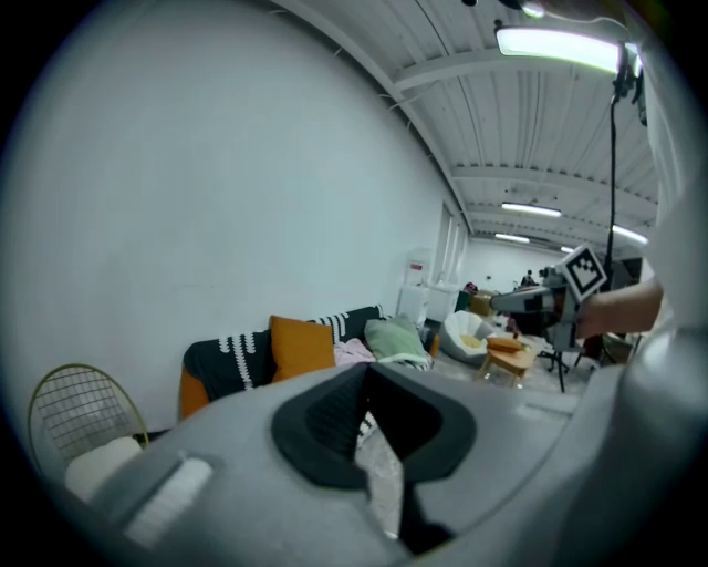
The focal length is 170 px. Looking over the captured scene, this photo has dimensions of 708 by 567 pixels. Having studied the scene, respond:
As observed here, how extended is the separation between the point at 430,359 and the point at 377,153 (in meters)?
1.79

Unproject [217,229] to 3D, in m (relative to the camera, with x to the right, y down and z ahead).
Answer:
(-0.622, -0.234, 0.596)

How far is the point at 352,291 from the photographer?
1.36 meters

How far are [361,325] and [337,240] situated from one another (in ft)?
2.37

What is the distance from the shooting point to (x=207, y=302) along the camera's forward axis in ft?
2.04

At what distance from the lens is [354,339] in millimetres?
1313

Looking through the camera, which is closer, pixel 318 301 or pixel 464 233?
pixel 318 301

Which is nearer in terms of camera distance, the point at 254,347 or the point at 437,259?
the point at 254,347

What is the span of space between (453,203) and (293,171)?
3.51 m

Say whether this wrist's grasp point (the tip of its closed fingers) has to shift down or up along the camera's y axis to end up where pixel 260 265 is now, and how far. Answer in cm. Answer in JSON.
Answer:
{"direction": "up", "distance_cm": 14.2}

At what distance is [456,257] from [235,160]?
528.9cm

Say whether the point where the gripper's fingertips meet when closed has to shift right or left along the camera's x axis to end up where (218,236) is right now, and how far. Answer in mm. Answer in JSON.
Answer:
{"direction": "left", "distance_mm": 630}

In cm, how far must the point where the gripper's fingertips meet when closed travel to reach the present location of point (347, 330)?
121.6

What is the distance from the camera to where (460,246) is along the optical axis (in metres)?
4.73

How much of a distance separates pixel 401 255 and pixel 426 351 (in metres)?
1.03

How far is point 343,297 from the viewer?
1297mm

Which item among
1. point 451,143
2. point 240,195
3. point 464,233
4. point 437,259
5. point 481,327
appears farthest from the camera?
point 464,233

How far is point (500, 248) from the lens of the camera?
5041 mm

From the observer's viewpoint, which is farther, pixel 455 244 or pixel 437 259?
pixel 455 244

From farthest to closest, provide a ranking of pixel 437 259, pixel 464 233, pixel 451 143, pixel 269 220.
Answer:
pixel 464 233
pixel 437 259
pixel 451 143
pixel 269 220

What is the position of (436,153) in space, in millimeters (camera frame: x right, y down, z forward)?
(1009, -1653, 1705)

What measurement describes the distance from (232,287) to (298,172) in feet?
2.30

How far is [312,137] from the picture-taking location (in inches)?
30.91

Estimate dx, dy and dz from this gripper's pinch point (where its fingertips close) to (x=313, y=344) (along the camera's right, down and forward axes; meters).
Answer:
(-0.254, 0.299, 0.778)

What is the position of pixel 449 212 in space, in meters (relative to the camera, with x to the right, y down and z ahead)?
(2.102, -1.606, 3.366)

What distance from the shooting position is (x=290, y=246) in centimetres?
88.9

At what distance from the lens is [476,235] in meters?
5.38
